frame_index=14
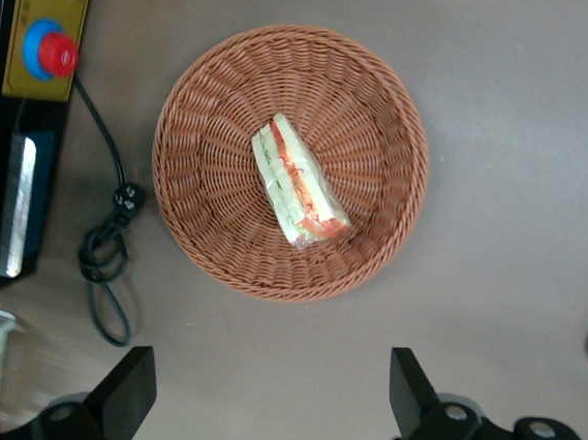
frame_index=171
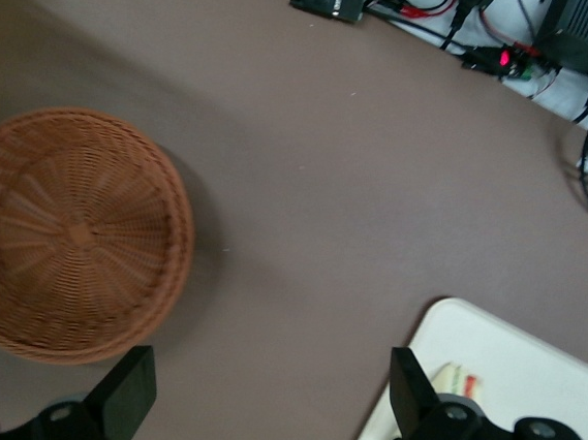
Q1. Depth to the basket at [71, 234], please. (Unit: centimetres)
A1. around 49.7 centimeters

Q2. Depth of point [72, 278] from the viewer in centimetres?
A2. around 49.8 centimeters

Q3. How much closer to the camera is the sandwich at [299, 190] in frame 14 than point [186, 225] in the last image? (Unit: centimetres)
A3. 7.1 centimeters

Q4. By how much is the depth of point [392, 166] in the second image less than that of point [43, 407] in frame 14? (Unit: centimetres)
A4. 8.7 centimeters

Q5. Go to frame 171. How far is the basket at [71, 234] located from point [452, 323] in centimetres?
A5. around 48.7 centimeters

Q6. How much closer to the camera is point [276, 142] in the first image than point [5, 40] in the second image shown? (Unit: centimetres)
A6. 9.4 centimeters

